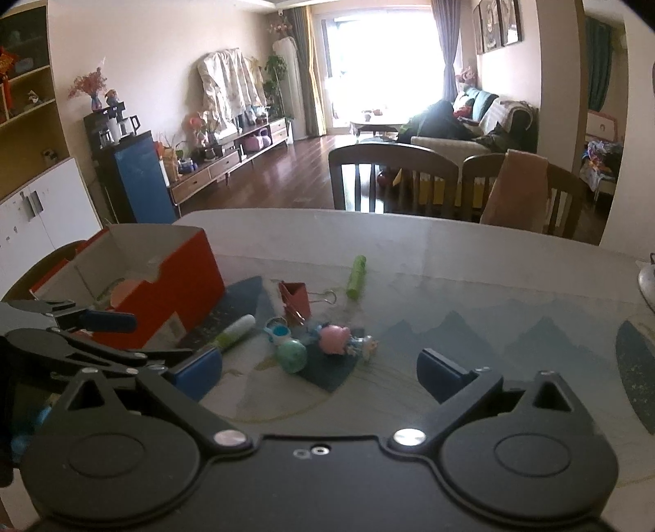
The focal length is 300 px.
### Camera-wise, pixel (302, 381) or pixel (254, 246), which is closer? Tell me briefly.
The closer one is pixel (302, 381).

### Hey, which is nearer the camera, pixel (409, 97) or pixel (347, 280)? Tell me briefly.
It's pixel (347, 280).

### Please identify which of pixel (66, 275) and pixel (203, 189) is nearest the camera. Tell me briefly.
Pixel (66, 275), by the look of it.

### Any idea how far pixel (409, 97) is from pixel (66, 275)? Tell me briefly.
Just about 4.811 meters.

### Give an estimate of the distance between pixel (91, 304) and pixel (302, 381). Tell me briefly.
approx 0.459 meters

### Estimate the distance between the camera and pixel (91, 304). Tell me briefly.
It's 0.470 meters away.

### How far is pixel (203, 189) from pixel (254, 246)? Tell me briefly.
About 3.086 meters, straight-line.

